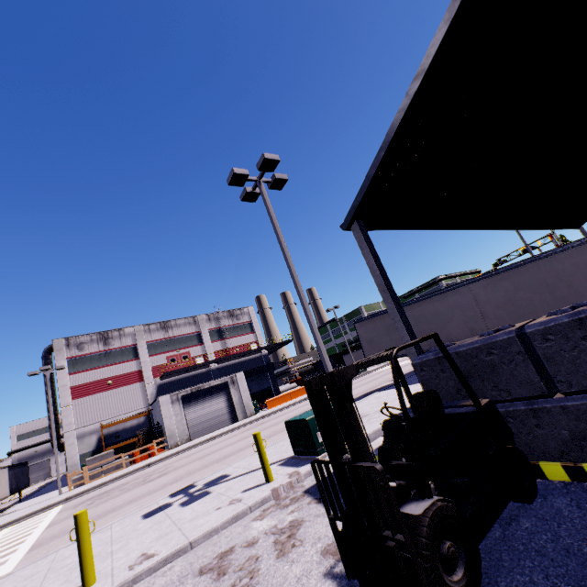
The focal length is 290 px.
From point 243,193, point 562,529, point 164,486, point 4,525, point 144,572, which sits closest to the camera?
point 562,529

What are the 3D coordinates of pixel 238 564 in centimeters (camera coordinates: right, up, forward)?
(-84, -412, 446)

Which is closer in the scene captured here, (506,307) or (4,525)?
(506,307)

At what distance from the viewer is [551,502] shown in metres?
3.40

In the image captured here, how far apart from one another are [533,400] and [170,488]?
13.4 meters

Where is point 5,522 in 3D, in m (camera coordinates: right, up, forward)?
(-17.92, -14.22, 18.23)

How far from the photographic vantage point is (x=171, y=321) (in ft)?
131

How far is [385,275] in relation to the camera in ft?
23.9

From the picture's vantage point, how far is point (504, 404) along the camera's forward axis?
176 inches

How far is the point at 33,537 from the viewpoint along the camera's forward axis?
479 inches

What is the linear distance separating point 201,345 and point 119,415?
1210 centimetres

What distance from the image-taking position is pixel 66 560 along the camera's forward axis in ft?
22.9

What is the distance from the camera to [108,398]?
108ft

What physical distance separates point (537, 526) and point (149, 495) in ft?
45.1

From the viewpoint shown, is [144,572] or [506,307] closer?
[144,572]

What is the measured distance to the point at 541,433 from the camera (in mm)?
4090

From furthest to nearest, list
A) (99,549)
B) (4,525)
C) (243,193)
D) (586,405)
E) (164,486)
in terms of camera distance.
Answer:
(4,525), (164,486), (243,193), (99,549), (586,405)

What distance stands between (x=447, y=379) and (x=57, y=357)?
39591mm

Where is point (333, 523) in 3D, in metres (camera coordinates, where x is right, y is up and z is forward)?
(0.46, -2.62, 3.35)

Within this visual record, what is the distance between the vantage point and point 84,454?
1190 inches

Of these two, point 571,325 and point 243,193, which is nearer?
point 571,325

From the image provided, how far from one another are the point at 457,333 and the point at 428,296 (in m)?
2.17

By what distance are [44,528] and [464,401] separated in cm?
1873
